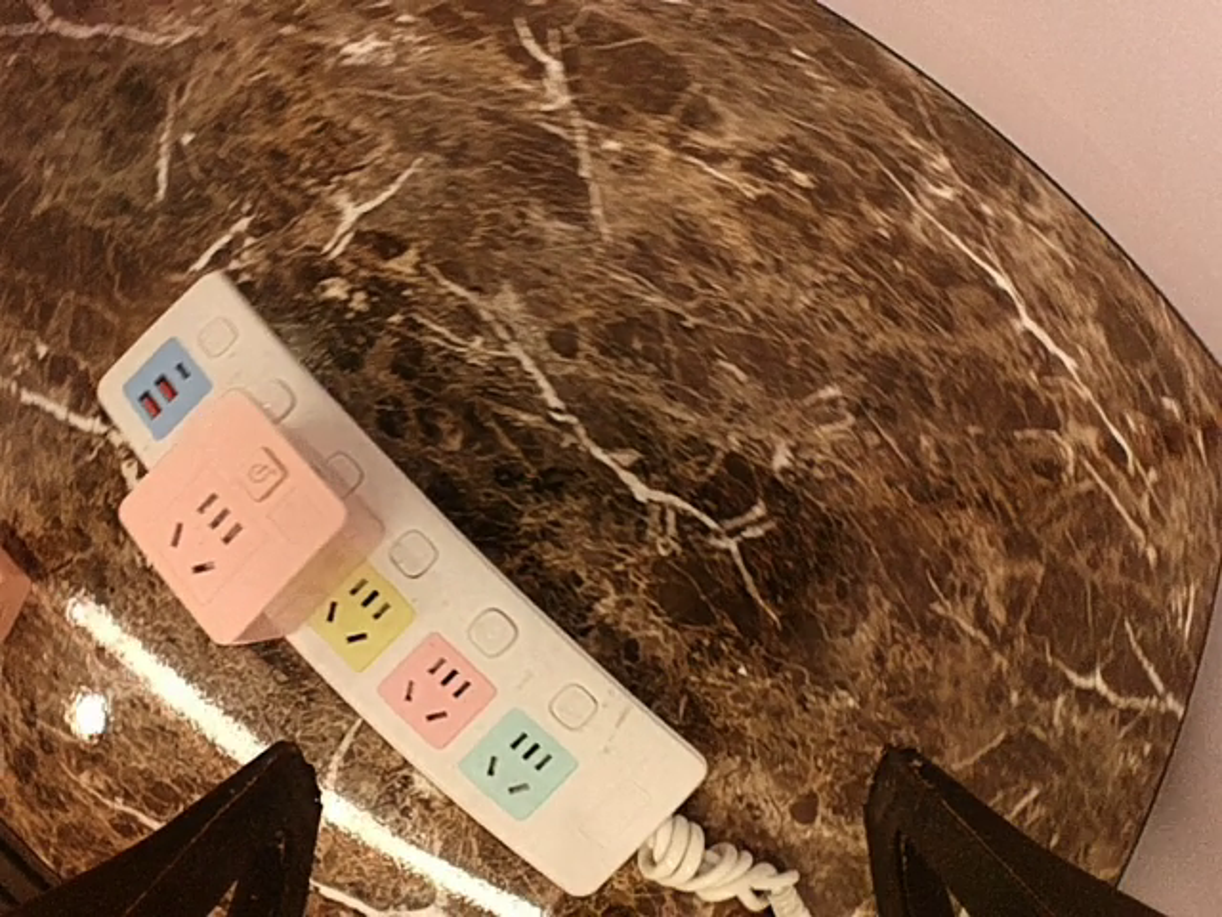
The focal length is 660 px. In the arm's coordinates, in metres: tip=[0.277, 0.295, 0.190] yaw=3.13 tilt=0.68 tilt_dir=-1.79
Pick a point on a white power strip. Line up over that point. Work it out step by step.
White power strip: at (541, 744)
Spot straight below the gripper: (532, 684)
Error right in the picture ~ 0.003 m
Error up in the picture ~ -0.023 m
Picture right, in the arm's axes = (cos(yaw), sin(yaw)) = (cos(3.13), sin(3.13)) = (-1.000, 0.012)
Picture up, in the arm's axes = (-sin(yaw), cos(yaw)) = (-0.012, -1.000)
Move = error right * picture right + error up * picture up = 0.003 * (-1.000, 0.012) + (-0.023) * (-0.012, -1.000) = (-0.003, 0.023) m
New position = tip + move = (0.277, 0.295) + (-0.003, 0.023) = (0.274, 0.318) m
Length of the move = sqrt((-0.003)**2 + 0.023**2) = 0.023 m
Lined up to begin with (within 0.02 m)? 0.023 >= 0.02, so no
